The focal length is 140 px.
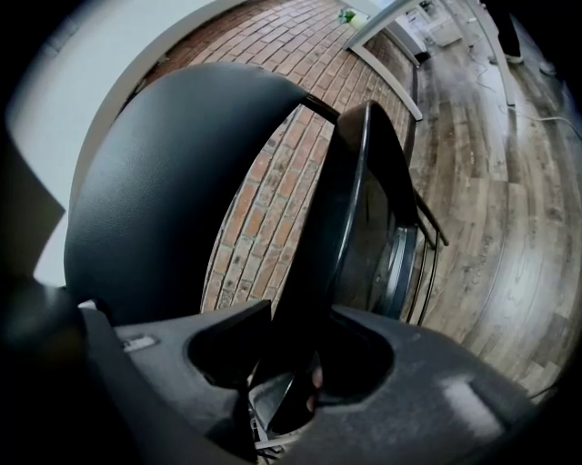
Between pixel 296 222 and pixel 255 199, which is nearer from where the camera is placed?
pixel 255 199

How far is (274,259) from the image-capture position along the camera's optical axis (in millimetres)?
545

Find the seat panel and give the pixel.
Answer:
(350, 210)

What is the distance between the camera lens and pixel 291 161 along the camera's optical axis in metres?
0.480

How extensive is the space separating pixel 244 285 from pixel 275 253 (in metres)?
0.187

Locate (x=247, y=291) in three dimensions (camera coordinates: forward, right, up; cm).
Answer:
(54.0, -18.3, -23.7)

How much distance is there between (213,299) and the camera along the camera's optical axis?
499 millimetres

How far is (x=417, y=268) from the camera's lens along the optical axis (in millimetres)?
521

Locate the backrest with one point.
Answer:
(174,192)

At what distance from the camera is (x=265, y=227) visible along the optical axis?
1.663 feet

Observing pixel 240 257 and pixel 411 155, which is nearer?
pixel 240 257

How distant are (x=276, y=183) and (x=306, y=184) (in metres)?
0.115

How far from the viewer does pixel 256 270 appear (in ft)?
1.744

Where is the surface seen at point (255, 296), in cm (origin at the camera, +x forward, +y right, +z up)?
(55.7, -15.4, -26.8)

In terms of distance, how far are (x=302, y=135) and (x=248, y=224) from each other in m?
0.399

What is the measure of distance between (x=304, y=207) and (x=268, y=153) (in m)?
0.243

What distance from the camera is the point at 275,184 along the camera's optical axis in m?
0.482

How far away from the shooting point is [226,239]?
0.470 metres
